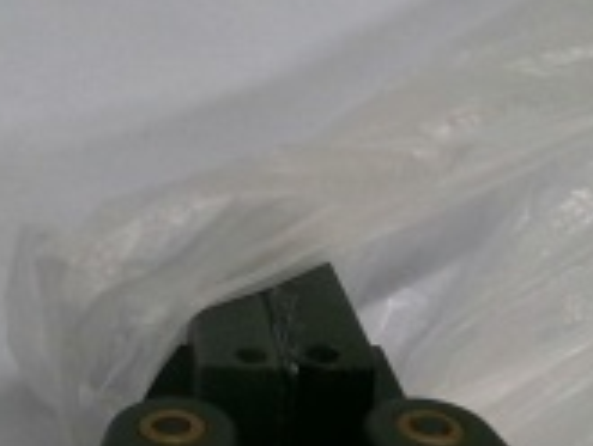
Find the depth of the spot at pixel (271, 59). Approximately 13.1 cm.
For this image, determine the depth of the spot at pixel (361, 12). Approximately 14.1 cm.
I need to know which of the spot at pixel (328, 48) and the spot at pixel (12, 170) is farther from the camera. The spot at pixel (328, 48).
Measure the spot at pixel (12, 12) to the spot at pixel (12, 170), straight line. Approximately 2.5 cm.
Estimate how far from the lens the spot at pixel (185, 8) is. Approximately 12.6 cm.
